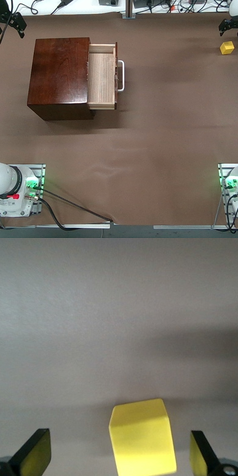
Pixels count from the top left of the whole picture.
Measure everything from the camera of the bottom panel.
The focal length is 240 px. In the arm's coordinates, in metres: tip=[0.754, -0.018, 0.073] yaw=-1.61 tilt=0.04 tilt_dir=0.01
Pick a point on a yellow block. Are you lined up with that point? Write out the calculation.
Yellow block: at (142, 447)
Going straight down, the gripper lands at: (124, 417)
Offset right in the picture ≈ 0.015 m
Offset up in the picture ≈ -0.021 m
Picture right, in the arm's axes = (cos(yaw), sin(yaw)) = (cos(-1.61), sin(-1.61)) = (-0.039, -0.999)
Picture up, in the arm's axes = (-sin(yaw), cos(yaw)) = (0.999, -0.039)
Move = offset right × picture right + offset up × picture up = 0.015 × (-0.039, -0.999) + (-0.021) × (0.999, -0.039) = (-0.022, -0.014) m
New position = tip + move = (0.754, -0.018) + (-0.022, -0.014) = (0.732, -0.032) m
Distance to move = √((-0.022)² + (-0.014)²) = 0.026 m
Lined up (within 0.02 m)? 0.026 ≥ 0.02, so no
